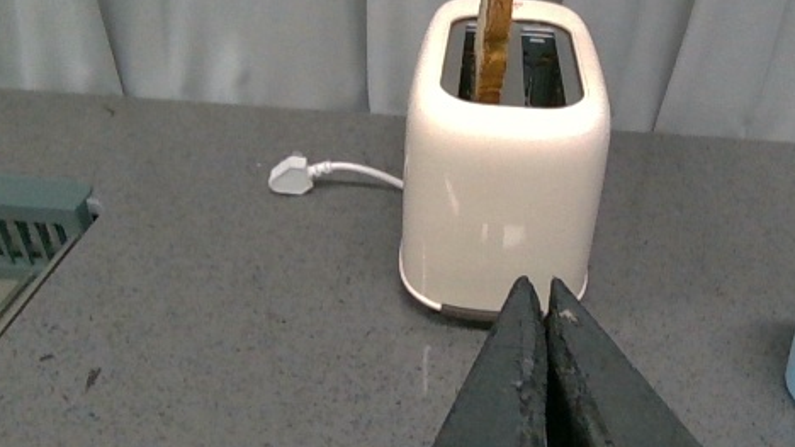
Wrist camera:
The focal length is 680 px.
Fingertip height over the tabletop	28.4 centimeters
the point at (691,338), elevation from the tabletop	0.0 centimeters
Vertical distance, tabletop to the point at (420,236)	7.2 centimeters
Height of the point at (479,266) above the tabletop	6.1 centimeters
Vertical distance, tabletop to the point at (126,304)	0.0 centimeters
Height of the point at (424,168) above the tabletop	12.5 centimeters
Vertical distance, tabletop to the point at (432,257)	6.0 centimeters
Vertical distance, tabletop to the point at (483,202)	11.1 centimeters
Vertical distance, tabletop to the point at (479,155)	14.3 centimeters
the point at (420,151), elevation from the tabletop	13.5 centimeters
